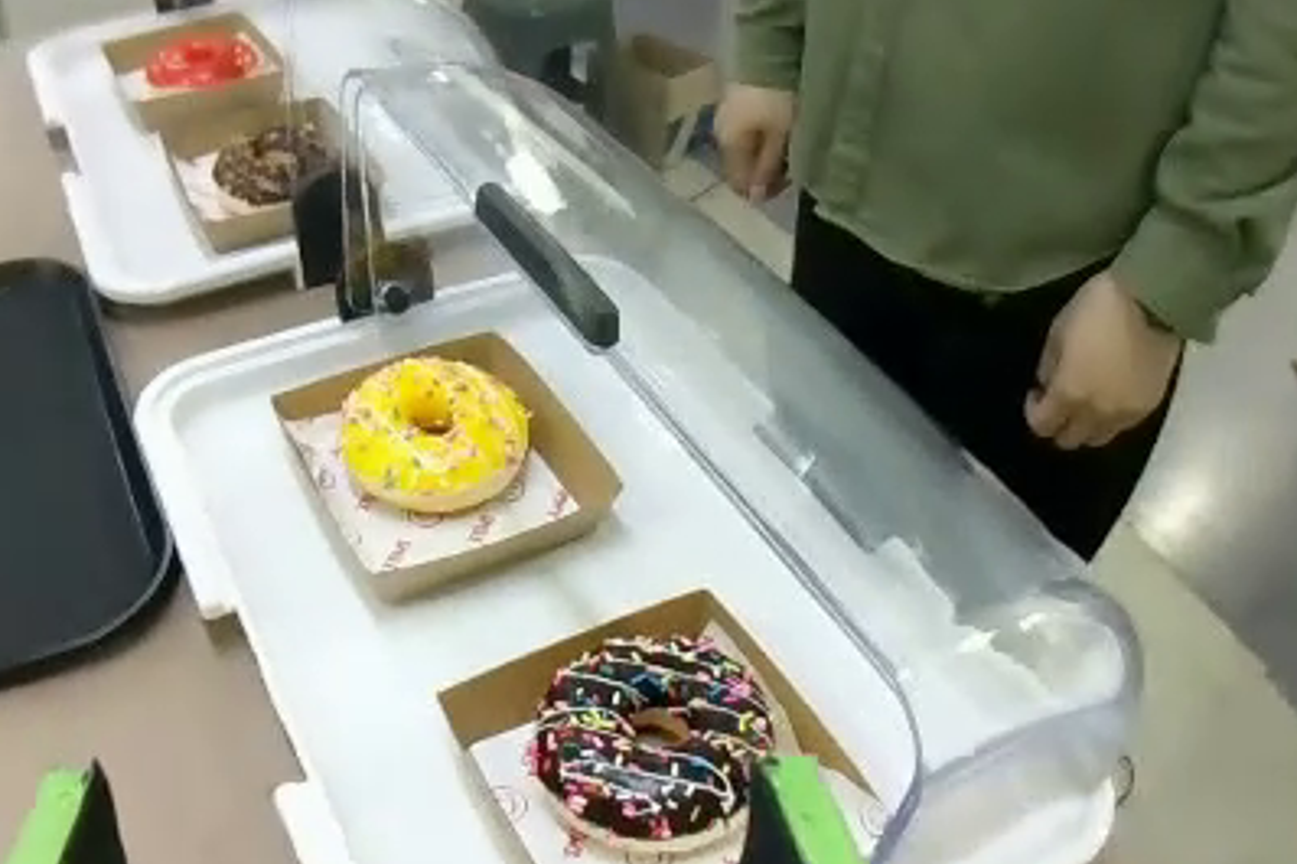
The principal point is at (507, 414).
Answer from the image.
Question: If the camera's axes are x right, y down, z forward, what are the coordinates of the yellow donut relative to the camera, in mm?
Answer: (-36, 9, 595)

